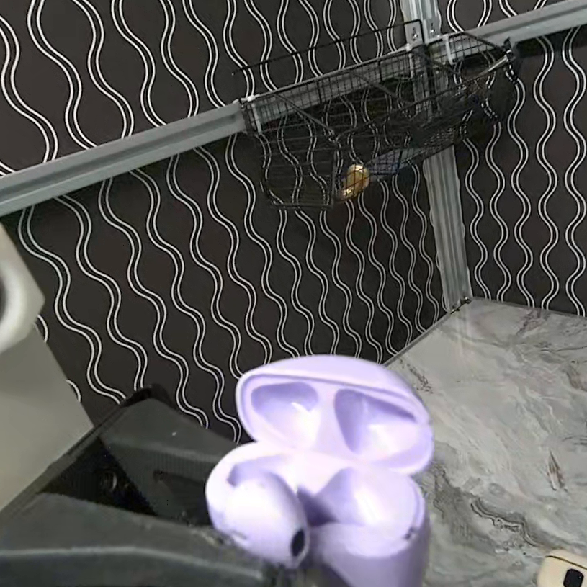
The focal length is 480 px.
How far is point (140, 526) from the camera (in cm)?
11.6
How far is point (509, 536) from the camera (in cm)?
45.1
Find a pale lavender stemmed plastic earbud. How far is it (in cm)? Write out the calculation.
Location: (265, 516)
Endpoints: (229, 497), (308, 536)
Apparent size = √((308 - 229)² + (536 - 497)²) = 88 px
Real size ≈ 1.8 cm
Distance from the camera = focal length · real size / apparent size = 480 · 1.8 / 88 = 9.8 cm
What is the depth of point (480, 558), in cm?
44.0
